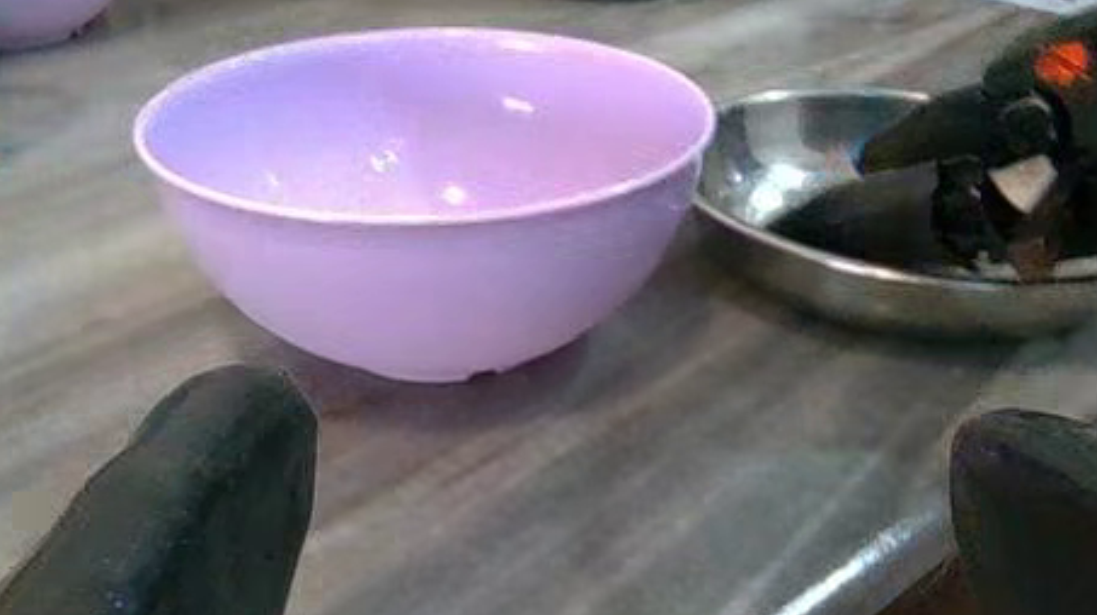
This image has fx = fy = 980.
### Would a 4.7 centimetres slot accommodate the bowl widthwise? Write 1 for yes and 0 for no.
0

### Let me know the depth of the bowl. Round it. Say it as you would aloud.
thirty-one centimetres

